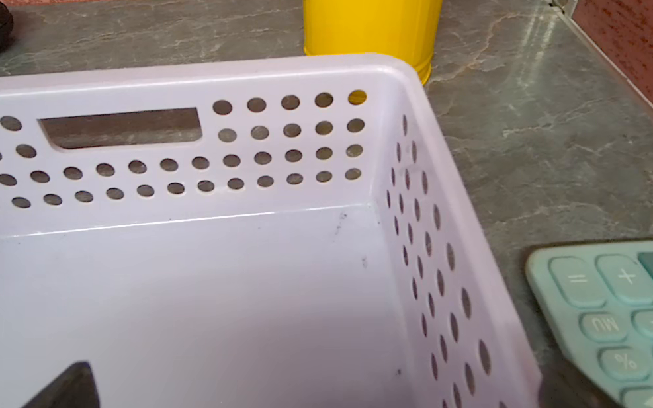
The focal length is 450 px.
Estimate how far the spot at pixel (555, 366) lies from the spot at pixel (235, 352) in the physical scene. A rough figure will do. Reply in plain English.
The segment joining the spot at pixel (235, 352) and the spot at pixel (555, 366) has a length of 5 in.
Is the spot at pixel (235, 352) set back farther from the camera than the spot at pixel (650, 54)?
No
I'd like the distance from the camera to the spot at pixel (302, 295). A rough figure will do. Reply in plain English.
From where the picture was taken, the spot at pixel (302, 295) is about 8 in away.
How far away does the spot at pixel (555, 366) sit from the point where this was shot? A rough figure will do. Reply in plain English.
The z-distance from the camera to the spot at pixel (555, 366) is 4 in.
Estimate depth: the spot at pixel (13, 25). A rough figure will do. Reply in plain English.
Measured from the camera, the spot at pixel (13, 25) is 14 in away.
